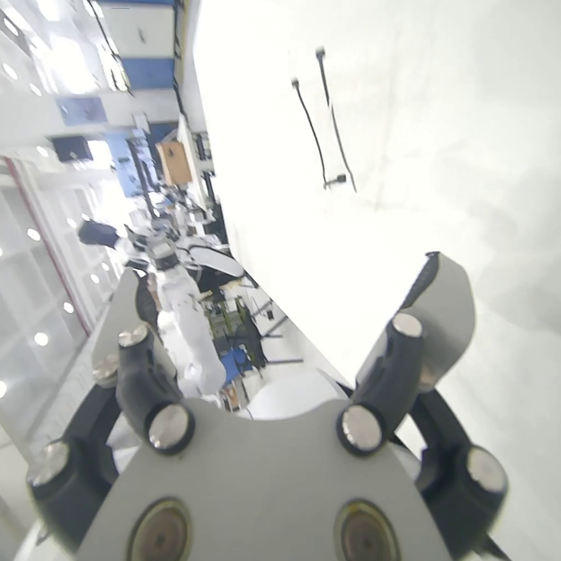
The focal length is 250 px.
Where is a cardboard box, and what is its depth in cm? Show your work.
Location: (175, 167)
Endpoints: (168, 141), (180, 184)
Apparent span = √((180 - 168)² + (184 - 141)²) = 45 px
Real span ≈ 29.9 cm
Depth = focal length × real span / apparent span = 250 × 29.9 / 45 = 166.1 cm
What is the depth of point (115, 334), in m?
0.088
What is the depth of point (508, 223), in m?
0.114
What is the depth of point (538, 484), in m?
0.125
